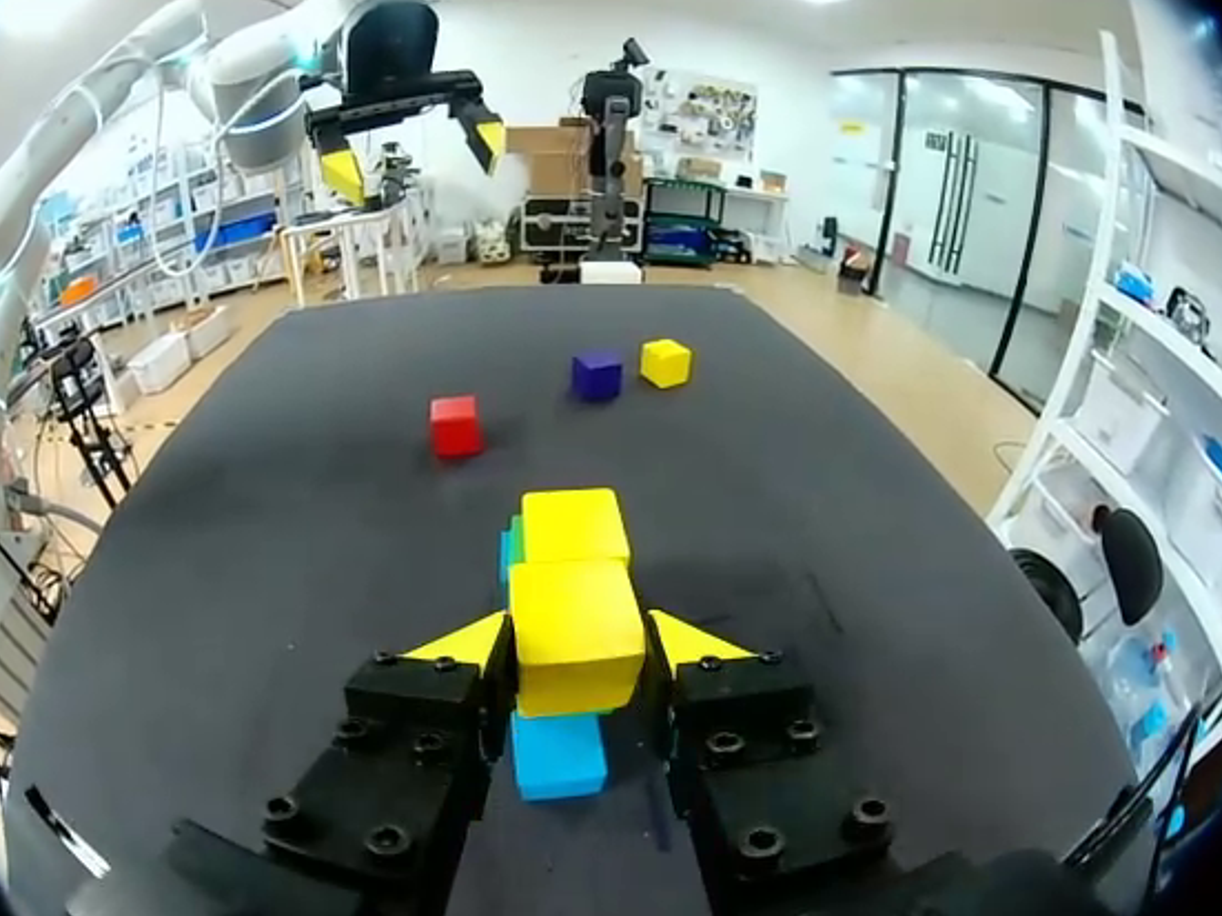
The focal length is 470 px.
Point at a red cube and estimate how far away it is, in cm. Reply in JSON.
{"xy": [455, 429], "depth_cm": 29.9}
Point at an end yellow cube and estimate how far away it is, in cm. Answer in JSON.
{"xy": [573, 524], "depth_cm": 14.0}
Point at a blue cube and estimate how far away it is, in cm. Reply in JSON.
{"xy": [559, 752], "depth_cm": 13.2}
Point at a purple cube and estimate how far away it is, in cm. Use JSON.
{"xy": [593, 369], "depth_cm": 35.9}
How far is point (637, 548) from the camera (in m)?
0.250
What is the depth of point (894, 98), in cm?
272.0
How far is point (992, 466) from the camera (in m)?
1.628
